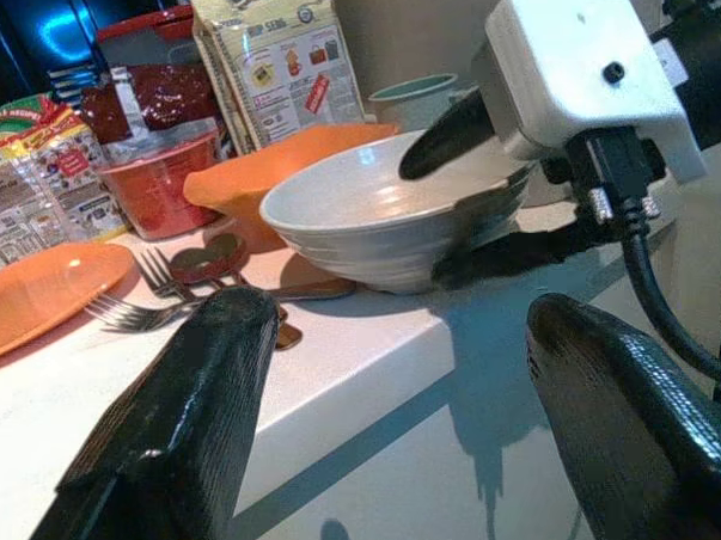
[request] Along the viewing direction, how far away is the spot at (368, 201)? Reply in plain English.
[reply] Roughly 13.0 in.
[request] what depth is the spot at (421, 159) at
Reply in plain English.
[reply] 9.4 in or so.
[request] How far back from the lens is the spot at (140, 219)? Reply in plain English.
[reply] I'd say 19.3 in.
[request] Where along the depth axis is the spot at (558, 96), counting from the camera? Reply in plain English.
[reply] Somewhere near 4.8 in.
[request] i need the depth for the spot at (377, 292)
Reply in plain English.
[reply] Close to 11.4 in.
